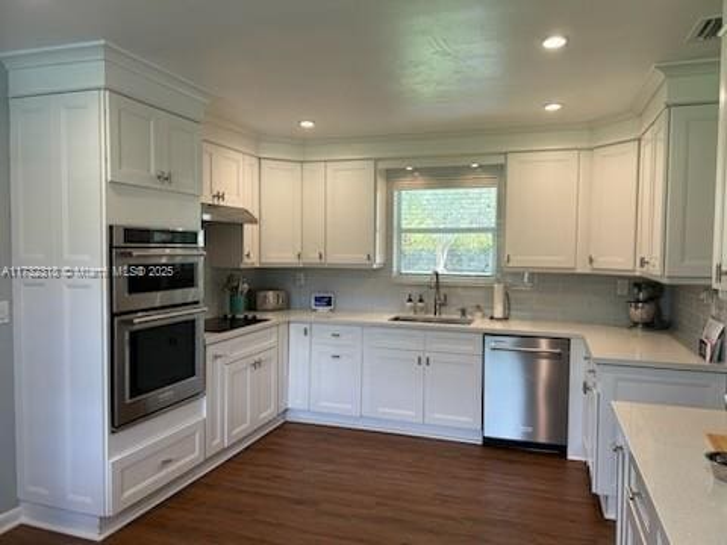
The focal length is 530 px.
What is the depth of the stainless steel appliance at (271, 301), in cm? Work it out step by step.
Opposite edges: (255, 300), (288, 300)
Physical size ≈ 31.2 cm
Size in pixels = 288 − 255 = 33 px
Distance = focal length × physical size ÷ size in pixels = 530 × 31.2 ÷ 33 = 501.1 cm
